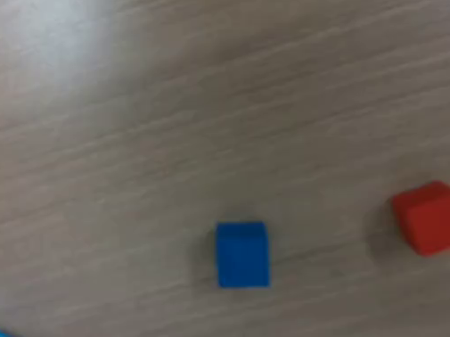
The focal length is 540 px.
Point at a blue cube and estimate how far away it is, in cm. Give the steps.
Pixel: (243, 255)
Endpoints: (217, 255), (269, 254)
Apparent size = √((269 − 217)² + (255 − 254)²) = 52 px
Real size ≈ 2.5 cm
Distance from the camera = focal length × real size ÷ apparent size = 540 × 2.5 ÷ 52 = 26.0 cm
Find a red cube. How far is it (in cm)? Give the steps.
Pixel: (431, 215)
Endpoints: (421, 187), (443, 249)
Apparent size = √((443 − 421)² + (249 − 187)²) = 66 px
Real size ≈ 3.2 cm
Distance from the camera = focal length × real size ÷ apparent size = 540 × 3.2 ÷ 66 = 26.2 cm
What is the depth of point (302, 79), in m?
0.268
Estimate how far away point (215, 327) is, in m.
0.295
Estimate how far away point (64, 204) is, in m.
0.284
